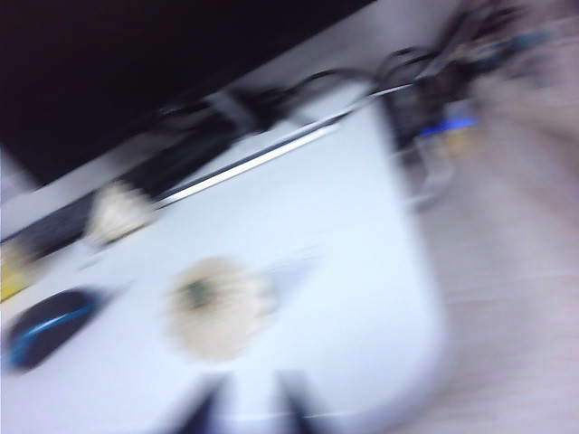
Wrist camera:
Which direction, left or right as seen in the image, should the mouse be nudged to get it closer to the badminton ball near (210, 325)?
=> Right
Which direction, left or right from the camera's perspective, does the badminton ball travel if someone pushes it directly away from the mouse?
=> Right
